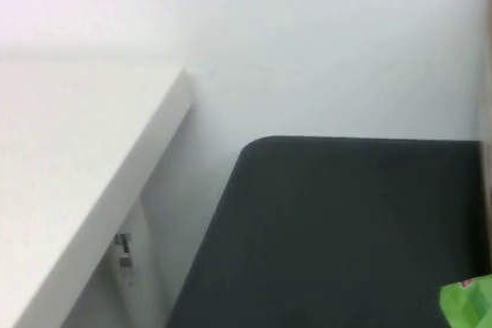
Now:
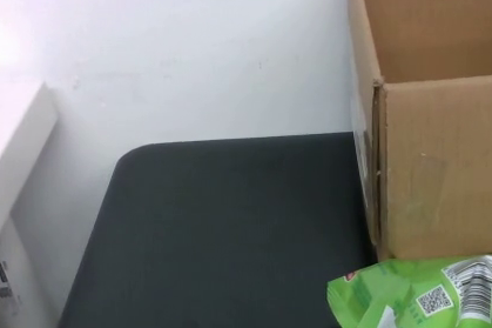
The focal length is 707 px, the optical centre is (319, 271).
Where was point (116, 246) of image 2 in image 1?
[237, 230]
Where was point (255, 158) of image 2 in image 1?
[375, 158]
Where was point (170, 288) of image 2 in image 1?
[285, 275]
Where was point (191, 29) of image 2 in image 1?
[329, 28]
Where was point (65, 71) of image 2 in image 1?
[205, 59]
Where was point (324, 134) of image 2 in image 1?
[446, 141]
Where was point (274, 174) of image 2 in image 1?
[393, 176]
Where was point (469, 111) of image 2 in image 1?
out of view
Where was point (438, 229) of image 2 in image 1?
out of view
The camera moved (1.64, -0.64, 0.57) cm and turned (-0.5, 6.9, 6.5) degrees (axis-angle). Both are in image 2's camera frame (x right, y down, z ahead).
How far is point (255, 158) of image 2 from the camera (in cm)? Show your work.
In image 1: (375, 158)
Lens distortion: small
Without the rotation = (375, 158) rotated by (0.5, -6.9, -6.5) degrees = (276, 151)
Disparity in x = 276 − 255 = 21 px
Pixels from centre = 276 − 319 = -43 px
Depth = (focal length × move right − pixels from centre × move ahead) / disparity = (707 × 1.64 − (-43) × 0.57) / 21 = (1159.48 − (-24.51)) / 21 = 1183.99 / 21 = 56.4 cm
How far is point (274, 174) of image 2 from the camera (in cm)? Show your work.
In image 1: (393, 176)
Lens distortion: small
Without the rotation = (393, 176) rotated by (0.5, -6.9, -6.5) degrees = (296, 167)
Disparity in x = 296 − 274 = 22 px
Pixels from centre = 296 − 319 = -23 px
Depth = (focal length × move right − pixels from centre × move ahead) / disparity = (707 × 1.64 − (-23) × 0.57) / 22 = (1159.48 − (-13.11)) / 22 = 1172.59 / 22 = 53.3 cm
